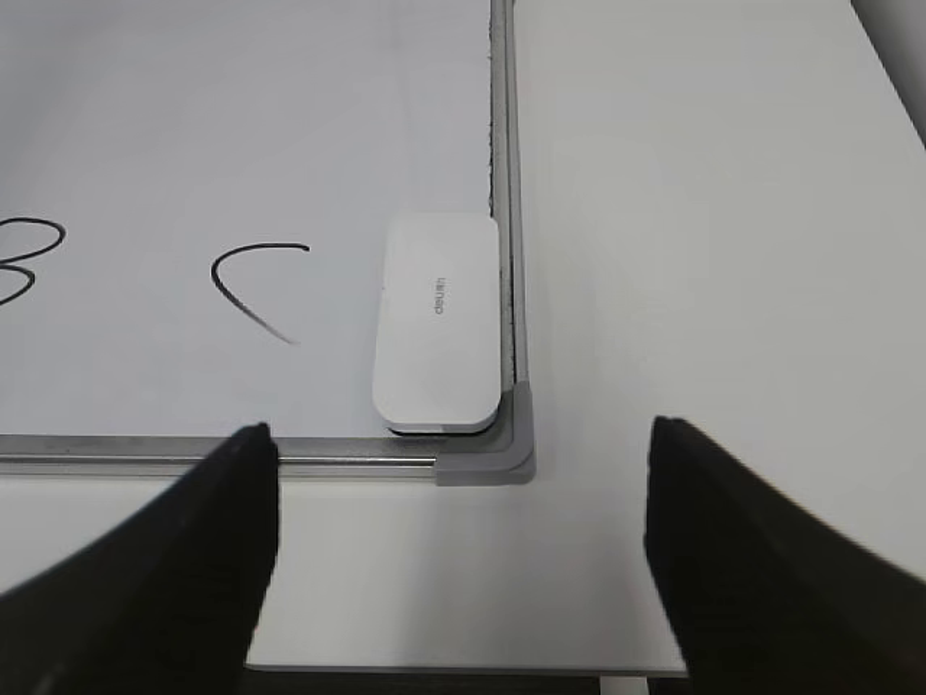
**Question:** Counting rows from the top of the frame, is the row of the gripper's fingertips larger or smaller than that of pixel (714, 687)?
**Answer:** The row number is smaller for the gripper's fingertips.

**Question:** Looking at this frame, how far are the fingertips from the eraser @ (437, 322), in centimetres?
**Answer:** That's about 23.4 centimetres.

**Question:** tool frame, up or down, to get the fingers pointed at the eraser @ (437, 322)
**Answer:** The gripper should go down.

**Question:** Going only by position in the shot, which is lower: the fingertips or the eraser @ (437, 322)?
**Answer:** In the shot, the fingertips appear lower than the eraser @ (437, 322).

